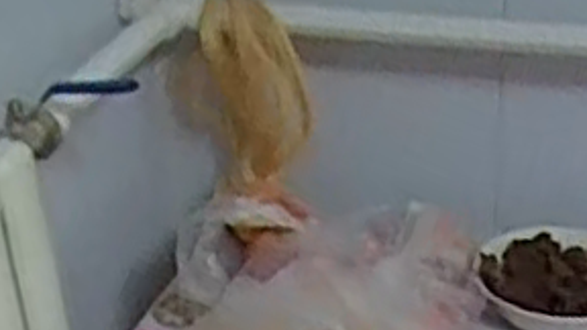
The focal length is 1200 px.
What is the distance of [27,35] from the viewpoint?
4.637 feet

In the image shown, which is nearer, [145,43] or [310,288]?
[310,288]

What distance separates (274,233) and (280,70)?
0.755 feet

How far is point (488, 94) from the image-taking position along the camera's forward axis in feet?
4.40

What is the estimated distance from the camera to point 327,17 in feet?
4.15

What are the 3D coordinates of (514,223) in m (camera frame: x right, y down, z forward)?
(0.326, 0.086, 1.761)

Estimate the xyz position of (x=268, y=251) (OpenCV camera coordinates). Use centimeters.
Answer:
(-2.5, 8.5, 117.1)

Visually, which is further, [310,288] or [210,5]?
[210,5]

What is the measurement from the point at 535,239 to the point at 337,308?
0.28 meters

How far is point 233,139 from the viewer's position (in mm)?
1398

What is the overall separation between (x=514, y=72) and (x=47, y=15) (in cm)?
53.0

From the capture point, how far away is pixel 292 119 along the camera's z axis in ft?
4.49

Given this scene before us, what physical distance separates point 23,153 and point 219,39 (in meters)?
0.39

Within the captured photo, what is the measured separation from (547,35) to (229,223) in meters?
0.35

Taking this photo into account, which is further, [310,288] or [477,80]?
[477,80]

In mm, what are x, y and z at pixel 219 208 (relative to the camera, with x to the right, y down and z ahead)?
(-72, 42, 1157)

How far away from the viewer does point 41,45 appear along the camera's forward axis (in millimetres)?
1412

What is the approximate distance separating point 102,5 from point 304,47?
230 mm

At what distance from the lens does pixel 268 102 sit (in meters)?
1.35

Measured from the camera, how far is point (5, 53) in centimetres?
145.4

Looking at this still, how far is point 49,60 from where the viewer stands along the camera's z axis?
4.653 ft
